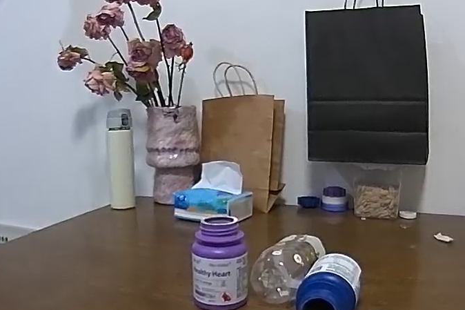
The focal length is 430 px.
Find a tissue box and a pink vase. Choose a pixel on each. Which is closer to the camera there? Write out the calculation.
Tissue box: pixel (191, 203), depth ≈ 86.3 cm
Pink vase: pixel (172, 128), depth ≈ 99.0 cm
Depths: 86.3 < 99.0
Closer to the camera: tissue box
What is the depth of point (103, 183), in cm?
123.8
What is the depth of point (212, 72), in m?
1.04
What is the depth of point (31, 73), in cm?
126.5
